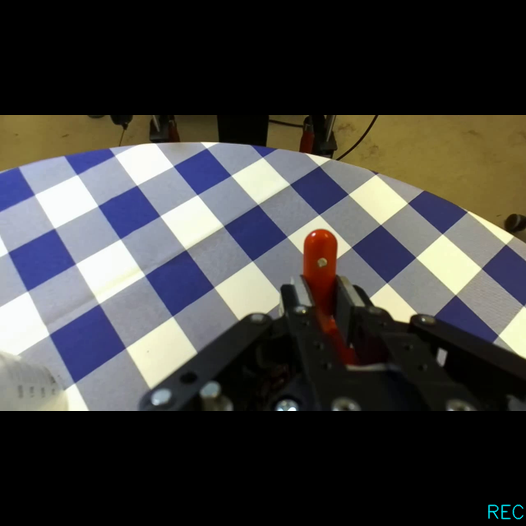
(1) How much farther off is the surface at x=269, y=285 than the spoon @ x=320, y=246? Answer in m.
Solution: 0.102 m
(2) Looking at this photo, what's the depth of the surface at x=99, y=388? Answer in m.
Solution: 0.222 m
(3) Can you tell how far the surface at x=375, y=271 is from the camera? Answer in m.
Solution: 0.273 m
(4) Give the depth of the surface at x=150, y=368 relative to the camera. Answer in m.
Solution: 0.230 m
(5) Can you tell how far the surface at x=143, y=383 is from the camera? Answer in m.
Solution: 0.225 m
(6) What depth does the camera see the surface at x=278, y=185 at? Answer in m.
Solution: 0.304 m
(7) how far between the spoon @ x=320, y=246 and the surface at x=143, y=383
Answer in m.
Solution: 0.168 m
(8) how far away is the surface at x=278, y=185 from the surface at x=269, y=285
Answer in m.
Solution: 0.106 m
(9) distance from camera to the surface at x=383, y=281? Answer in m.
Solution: 0.269 m
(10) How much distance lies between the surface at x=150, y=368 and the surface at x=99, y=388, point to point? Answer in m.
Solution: 0.037 m
